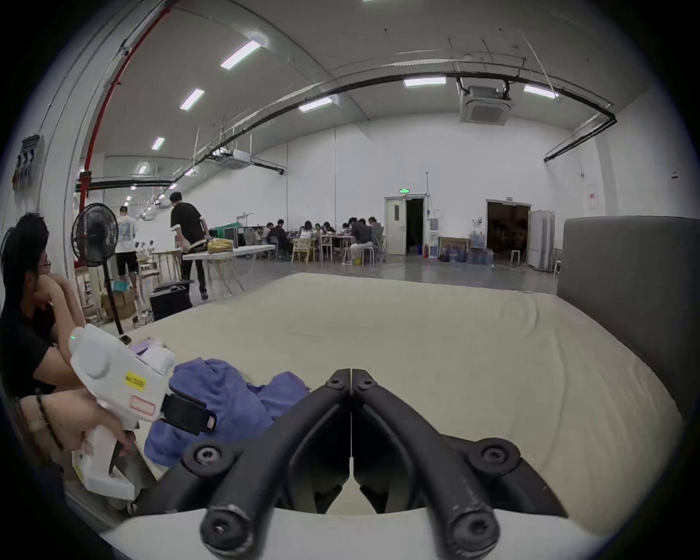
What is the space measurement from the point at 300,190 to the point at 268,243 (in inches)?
140.16

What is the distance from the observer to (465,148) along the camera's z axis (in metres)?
5.33

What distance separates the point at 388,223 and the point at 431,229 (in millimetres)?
1588

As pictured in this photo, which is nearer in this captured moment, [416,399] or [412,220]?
[416,399]

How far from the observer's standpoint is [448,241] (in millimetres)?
5942

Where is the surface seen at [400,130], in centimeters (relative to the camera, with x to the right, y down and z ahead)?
(180.9, -536.4, 605.7)

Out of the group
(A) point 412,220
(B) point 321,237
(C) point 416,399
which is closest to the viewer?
(C) point 416,399

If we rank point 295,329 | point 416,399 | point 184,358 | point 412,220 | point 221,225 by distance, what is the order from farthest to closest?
point 221,225, point 412,220, point 295,329, point 184,358, point 416,399

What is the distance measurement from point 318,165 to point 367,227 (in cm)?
463.4

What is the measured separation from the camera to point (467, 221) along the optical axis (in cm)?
592.2

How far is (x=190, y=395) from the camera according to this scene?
0.28 m

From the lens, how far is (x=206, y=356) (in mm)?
486

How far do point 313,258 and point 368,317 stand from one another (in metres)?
5.38

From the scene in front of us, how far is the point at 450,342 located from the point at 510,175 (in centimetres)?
753.4

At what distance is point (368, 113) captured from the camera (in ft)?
19.38

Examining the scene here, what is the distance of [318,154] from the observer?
24.746ft

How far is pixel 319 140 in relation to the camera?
290.22 inches

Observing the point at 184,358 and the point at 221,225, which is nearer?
the point at 184,358

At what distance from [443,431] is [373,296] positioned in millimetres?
821

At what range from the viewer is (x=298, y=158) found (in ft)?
26.04

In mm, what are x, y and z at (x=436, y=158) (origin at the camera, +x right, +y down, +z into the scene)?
(2938, -4103, 5848)

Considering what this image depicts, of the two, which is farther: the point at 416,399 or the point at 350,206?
the point at 350,206

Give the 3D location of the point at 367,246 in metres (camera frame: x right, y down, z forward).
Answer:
(0.434, -0.818, 4.961)
